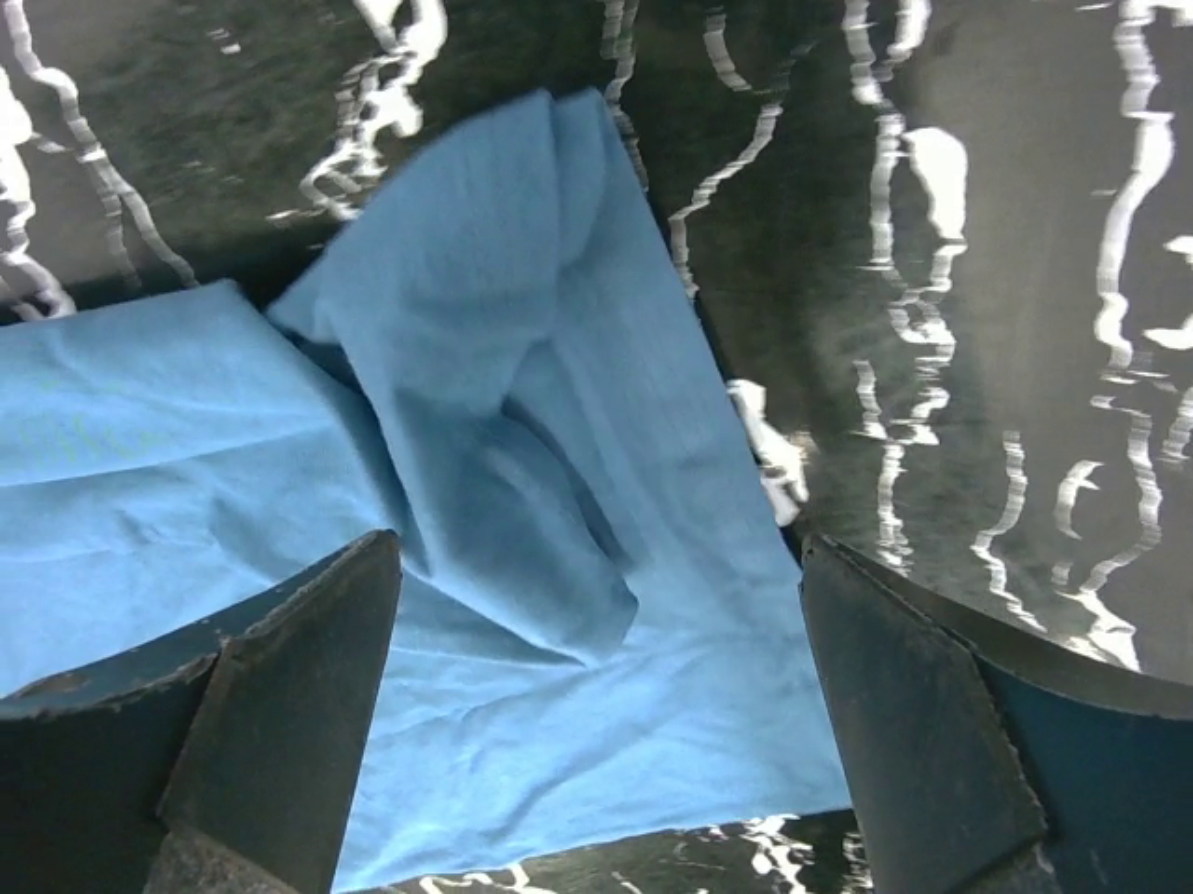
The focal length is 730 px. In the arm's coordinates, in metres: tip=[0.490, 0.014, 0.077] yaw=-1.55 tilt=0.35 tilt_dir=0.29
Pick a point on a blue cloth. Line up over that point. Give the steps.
Blue cloth: pixel (491, 386)
Where the gripper would land: (619, 411)
Error right in the picture ~ -0.033 m
Error up in the picture ~ 0.011 m
Picture right, in the arm's axes = (cos(yaw), sin(yaw)) = (cos(-1.55), sin(-1.55)) = (0.021, -1.000)
Picture up, in the arm's axes = (-sin(yaw), cos(yaw)) = (1.000, 0.021)
Move = error right * picture right + error up * picture up = -0.033 * (0.021, -1.000) + 0.011 * (1.000, 0.021) = (0.010, 0.033) m
New position = tip + move = (0.490, 0.014) + (0.010, 0.033) = (0.500, 0.047) m
Length of the move = sqrt(0.010**2 + 0.033**2) = 0.034 m
Lined up before moving (within 0.02 m)? 0.034 >= 0.02, so no
